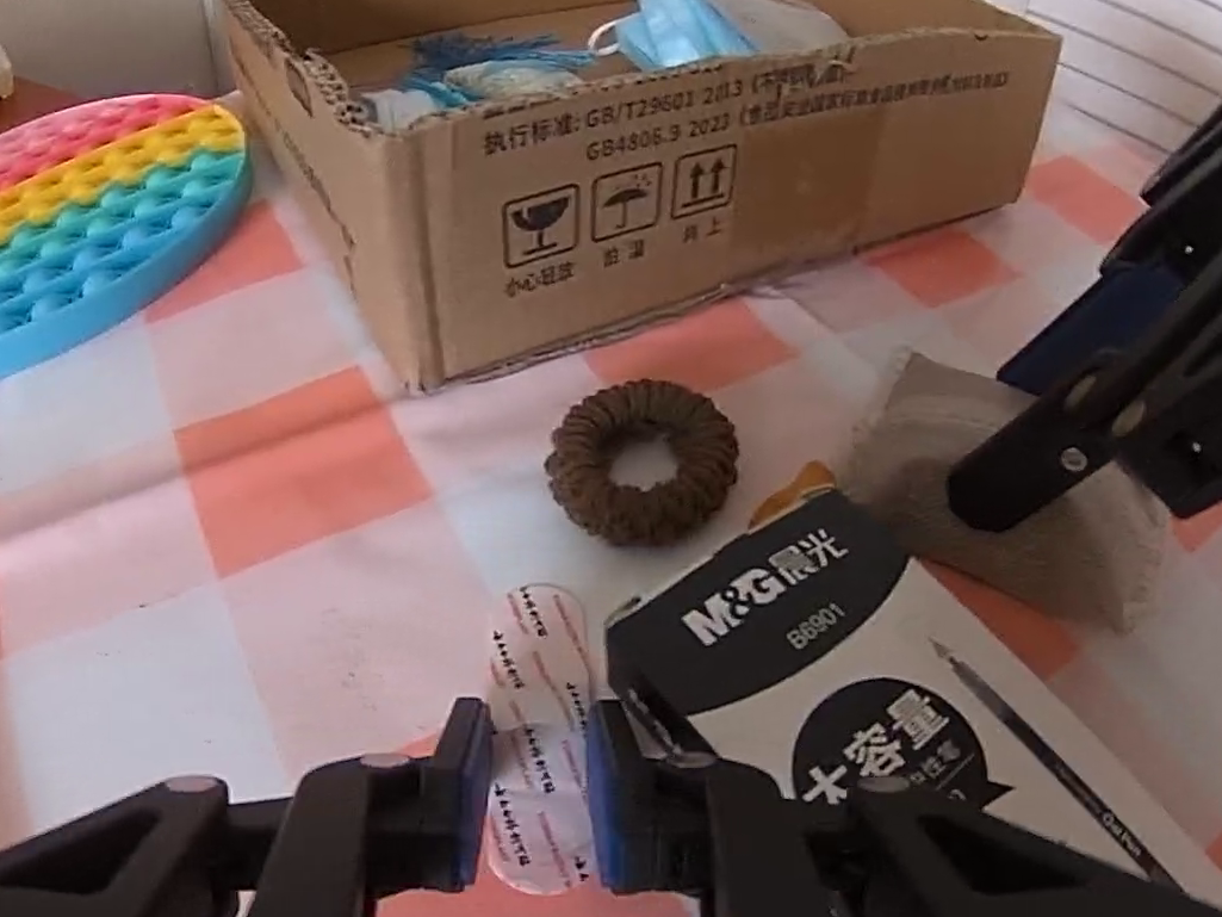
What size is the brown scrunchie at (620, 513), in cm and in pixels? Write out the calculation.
Real size ≈ 4.1 cm
Edge pixels: (582, 402), (703, 523)
Size in the image = sqrt((703 - 582)^2 + (523 - 402)^2) = 171 px
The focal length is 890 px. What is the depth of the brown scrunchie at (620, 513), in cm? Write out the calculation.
Depth = focal length * real size / size in the image = 890 * 4.1 / 171 = 21.3 cm
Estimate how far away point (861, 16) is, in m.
0.329
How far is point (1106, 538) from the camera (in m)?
0.166
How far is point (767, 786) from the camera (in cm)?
9.5
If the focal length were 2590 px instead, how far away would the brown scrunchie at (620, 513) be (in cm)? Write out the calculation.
Depth = focal length * real size / size in the image = 2590 * 4.1 / 171 = 62.1 cm
